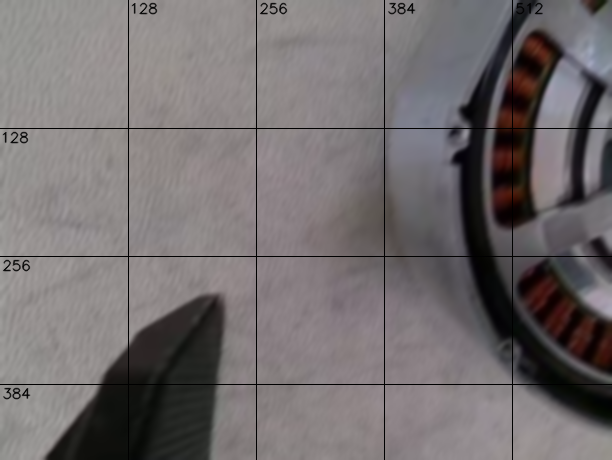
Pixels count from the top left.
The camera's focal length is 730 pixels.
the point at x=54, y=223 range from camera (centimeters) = 11.0
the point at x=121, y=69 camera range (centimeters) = 10.9
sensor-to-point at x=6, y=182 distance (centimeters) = 10.7
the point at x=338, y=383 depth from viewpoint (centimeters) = 12.8
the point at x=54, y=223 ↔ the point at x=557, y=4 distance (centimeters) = 8.1
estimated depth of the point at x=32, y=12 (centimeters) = 10.4
